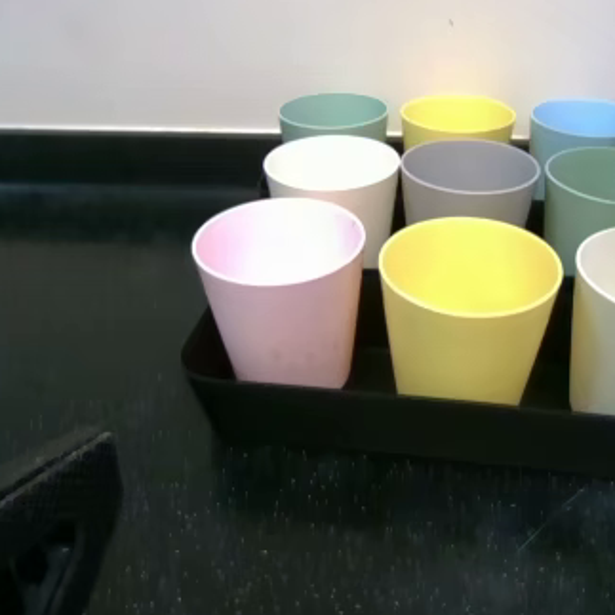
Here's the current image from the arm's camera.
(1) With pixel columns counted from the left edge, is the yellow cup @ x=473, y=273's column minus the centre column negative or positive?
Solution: positive
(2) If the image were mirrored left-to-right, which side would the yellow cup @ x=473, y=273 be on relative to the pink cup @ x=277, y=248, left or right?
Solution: left
